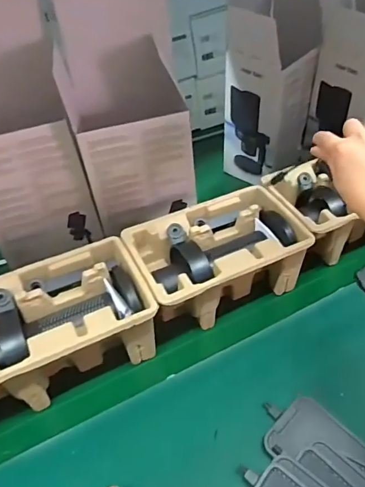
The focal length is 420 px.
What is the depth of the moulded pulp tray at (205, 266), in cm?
59.4
